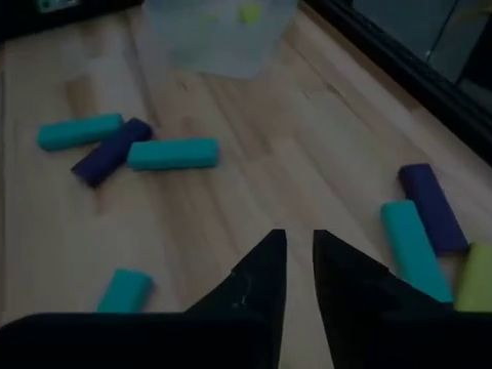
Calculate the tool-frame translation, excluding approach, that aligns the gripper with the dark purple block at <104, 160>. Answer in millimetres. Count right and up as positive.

(-152, -23)

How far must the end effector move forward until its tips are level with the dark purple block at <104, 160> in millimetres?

180

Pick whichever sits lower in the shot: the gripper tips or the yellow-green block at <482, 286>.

the yellow-green block at <482, 286>

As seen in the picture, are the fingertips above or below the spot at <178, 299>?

above

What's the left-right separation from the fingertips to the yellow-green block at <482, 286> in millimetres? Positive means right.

126

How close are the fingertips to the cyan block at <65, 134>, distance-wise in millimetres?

289

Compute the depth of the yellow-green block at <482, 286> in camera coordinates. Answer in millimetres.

208

